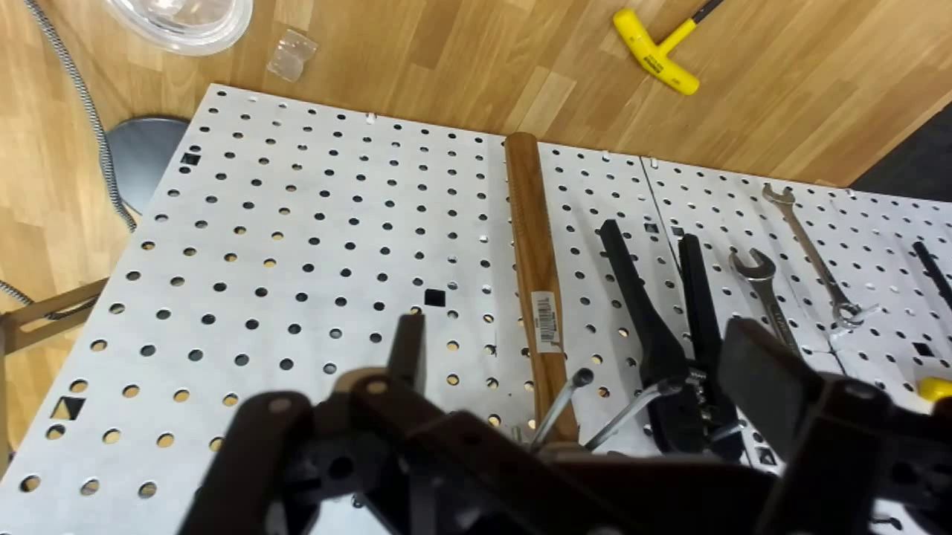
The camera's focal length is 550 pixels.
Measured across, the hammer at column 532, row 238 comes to three centimetres.
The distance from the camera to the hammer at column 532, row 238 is thirty-nine centimetres.
